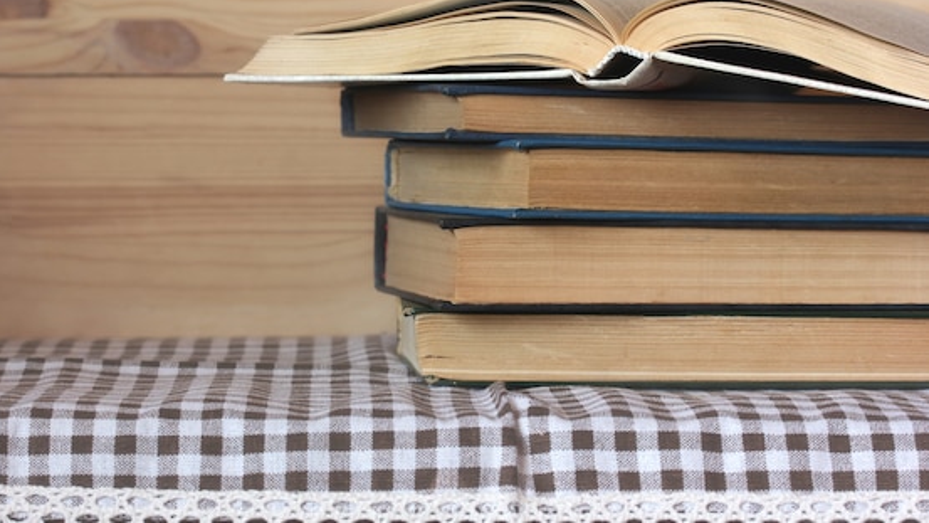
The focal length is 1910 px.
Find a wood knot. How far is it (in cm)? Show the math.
Location: (157, 42)
Edges: (115, 32), (199, 51)
Size in pixels = sqrt((199 - 115)^2 + (51 - 32)^2) = 86 px
Actual size: about 3.7 cm
Distance from the camera = focal length * actual size / size in pixels = 1910 * 3.7 / 86 = 82.2 cm
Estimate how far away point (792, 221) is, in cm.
65.3
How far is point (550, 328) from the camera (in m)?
0.656
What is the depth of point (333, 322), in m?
0.833
